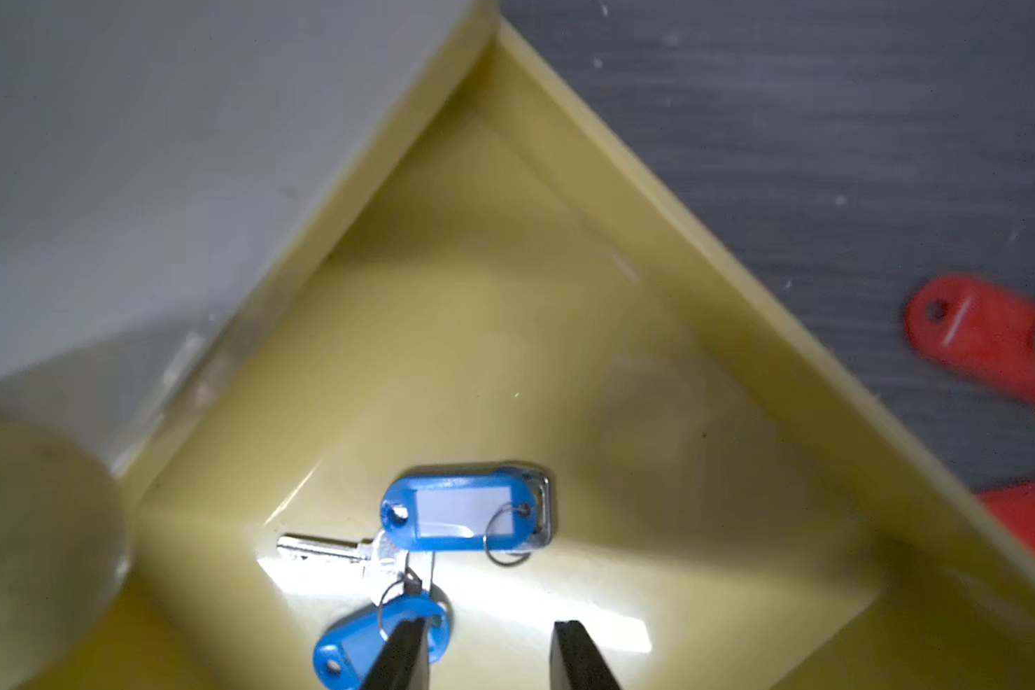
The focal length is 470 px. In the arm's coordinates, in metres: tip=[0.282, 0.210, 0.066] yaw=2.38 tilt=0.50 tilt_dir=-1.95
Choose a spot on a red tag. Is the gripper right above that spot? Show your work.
Red tag: at (972, 325)
Where the gripper would land: (536, 550)
Offset right in the picture ≈ 0.115 m
Offset up in the picture ≈ 0.063 m
Picture right, in the arm's axes = (cos(yaw), sin(yaw)) = (cos(2.38), sin(2.38)) = (-0.724, 0.690)
Picture up, in the arm's axes = (-sin(yaw), cos(yaw)) = (-0.690, -0.724)
Move = offset right × picture right + offset up × picture up = 0.115 × (-0.724, 0.690) + 0.063 × (-0.690, -0.724) = (-0.127, 0.034) m
Goal = tip + move = (0.282, 0.210) + (-0.127, 0.034) = (0.155, 0.244) m
Distance to move = √((-0.127)² + 0.034²) = 0.131 m
Lined up (within 0.02 m)? 0.131 ≥ 0.02, so no
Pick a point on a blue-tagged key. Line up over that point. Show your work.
Blue-tagged key: at (445, 511)
Where the gripper would land: (536, 550)
Offset right in the picture ≈ -0.027 m
Offset up in the picture ≈ 0.010 m
Picture right, in the arm's axes = (cos(yaw), sin(yaw)) = (cos(2.38), sin(2.38)) = (-0.724, 0.690)
Picture up, in the arm's axes = (-sin(yaw), cos(yaw)) = (-0.690, -0.724)
Move = offset right × picture right + offset up × picture up = -0.027 × (-0.724, 0.690) + 0.010 × (-0.690, -0.724) = (0.013, -0.026) m
Goal = tip + move = (0.282, 0.210) + (0.013, -0.026) = (0.295, 0.184) m
Distance to move = √(0.013² + (-0.026)²) = 0.029 m
Lined up to begin with (within 0.02 m)? 0.029 ≥ 0.02, so no
